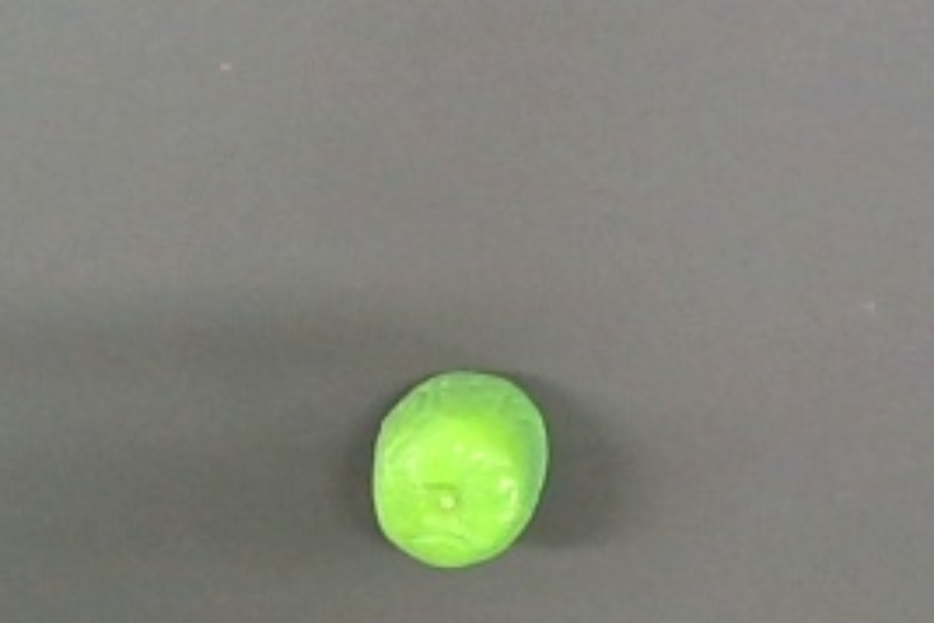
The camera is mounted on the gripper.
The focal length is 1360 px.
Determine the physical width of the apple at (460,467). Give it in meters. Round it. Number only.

0.07

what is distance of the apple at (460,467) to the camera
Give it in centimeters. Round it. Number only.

54

